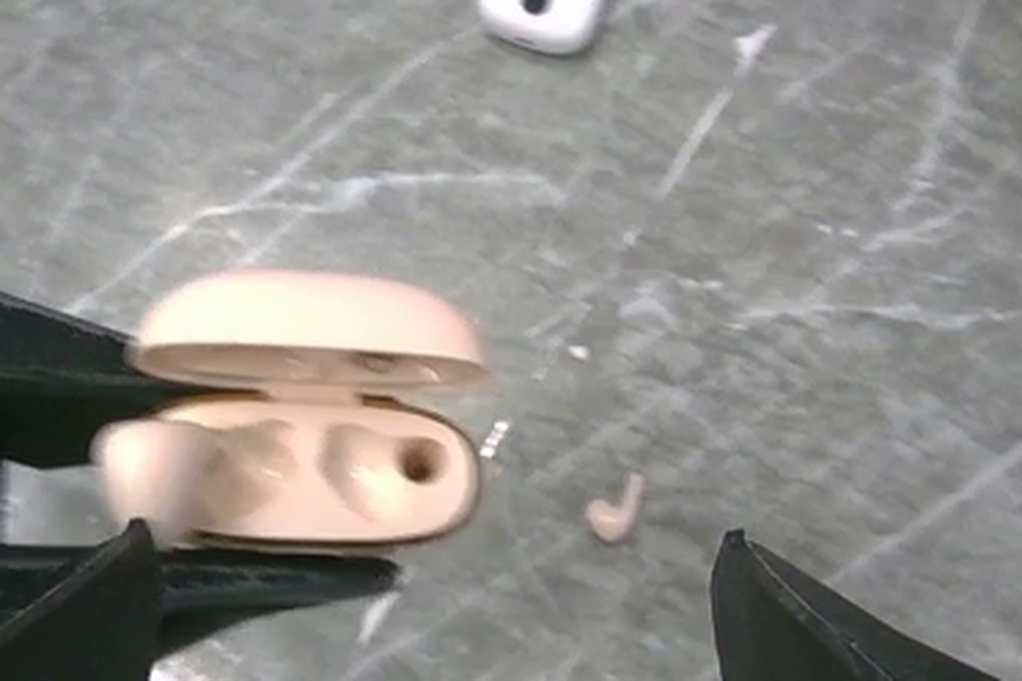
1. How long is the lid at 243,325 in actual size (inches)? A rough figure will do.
2 inches
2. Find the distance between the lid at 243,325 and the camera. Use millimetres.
152 millimetres
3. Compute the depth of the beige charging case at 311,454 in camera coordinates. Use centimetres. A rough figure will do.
17 centimetres
